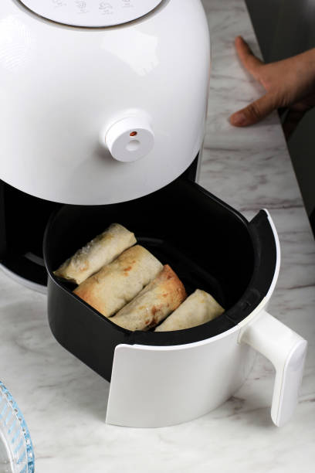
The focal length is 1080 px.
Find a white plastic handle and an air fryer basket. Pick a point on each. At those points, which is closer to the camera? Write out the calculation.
White plastic handle: at (281, 359), depth ≈ 92.9 cm
Air fryer basket: at (178, 246), depth ≈ 111.7 cm
Compare the depths: 92.9 < 111.7
Closer: white plastic handle
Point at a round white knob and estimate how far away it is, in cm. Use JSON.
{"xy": [130, 139], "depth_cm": 91.5}
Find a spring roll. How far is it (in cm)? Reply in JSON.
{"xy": [120, 280], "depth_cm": 103.3}
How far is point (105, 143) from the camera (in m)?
0.92
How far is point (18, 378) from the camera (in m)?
1.03
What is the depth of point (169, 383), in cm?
95.3
